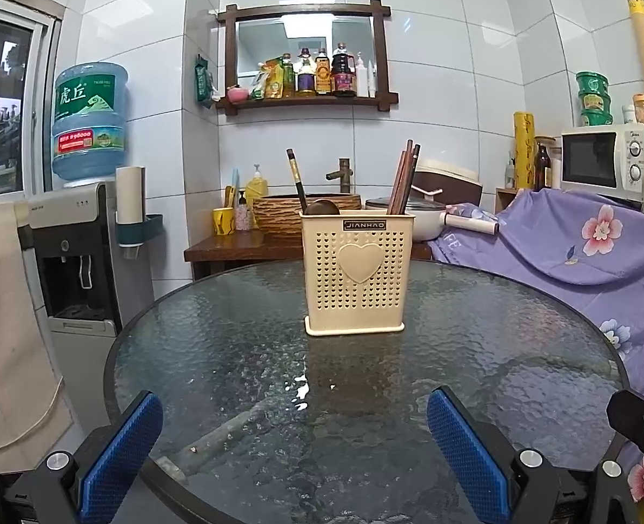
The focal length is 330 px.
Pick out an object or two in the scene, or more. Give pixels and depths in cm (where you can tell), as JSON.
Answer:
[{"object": "microwave", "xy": [605, 158]}, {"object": "purple floral cloth", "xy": [621, 255]}, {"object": "cream perforated utensil holder", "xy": [355, 272], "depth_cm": 40.5}, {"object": "round glass table", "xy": [242, 343]}, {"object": "water dispenser", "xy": [80, 255]}, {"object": "woven basin", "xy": [296, 210]}]

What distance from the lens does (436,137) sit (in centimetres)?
136.5

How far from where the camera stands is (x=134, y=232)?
842mm

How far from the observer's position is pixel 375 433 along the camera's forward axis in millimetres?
250

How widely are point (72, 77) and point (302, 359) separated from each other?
1.052 metres

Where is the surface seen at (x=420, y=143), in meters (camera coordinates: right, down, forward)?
(0.445, -0.534, 1.374)

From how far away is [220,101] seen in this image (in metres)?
1.270

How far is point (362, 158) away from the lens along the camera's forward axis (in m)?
1.390

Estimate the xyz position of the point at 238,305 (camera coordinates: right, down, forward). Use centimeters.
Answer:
(-14.0, 7.1, 54.2)

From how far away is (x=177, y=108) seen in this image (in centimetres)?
95.7

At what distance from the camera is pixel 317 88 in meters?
1.244

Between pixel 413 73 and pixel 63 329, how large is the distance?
172.0cm

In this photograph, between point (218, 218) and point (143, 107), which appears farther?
point (218, 218)

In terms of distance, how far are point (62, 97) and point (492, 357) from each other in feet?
4.023

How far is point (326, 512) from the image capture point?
6.76 inches

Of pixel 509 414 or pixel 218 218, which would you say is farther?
pixel 218 218

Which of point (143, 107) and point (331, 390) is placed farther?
point (143, 107)

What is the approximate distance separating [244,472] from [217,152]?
1373 mm
